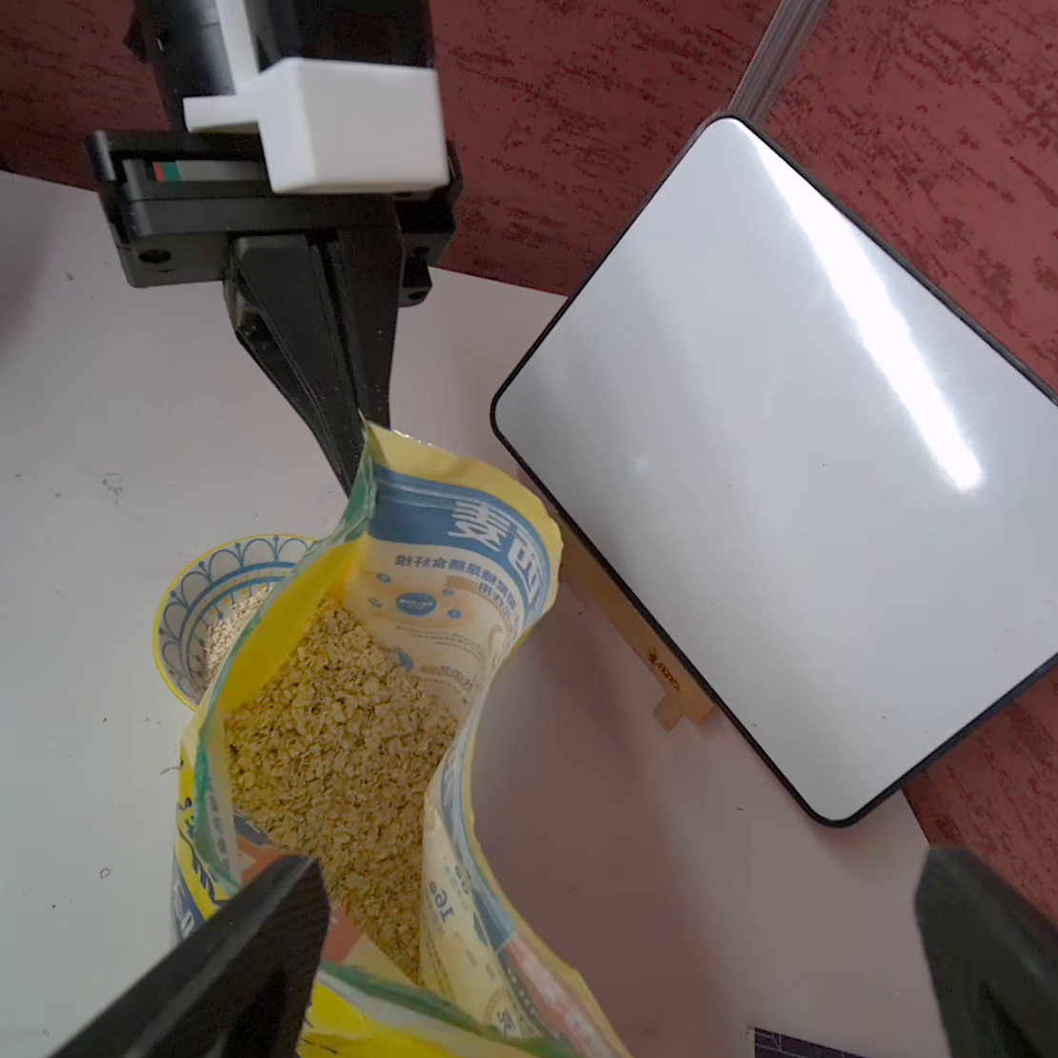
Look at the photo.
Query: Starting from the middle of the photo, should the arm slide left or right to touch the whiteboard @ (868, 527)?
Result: right
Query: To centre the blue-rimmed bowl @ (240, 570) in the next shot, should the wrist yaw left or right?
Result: left
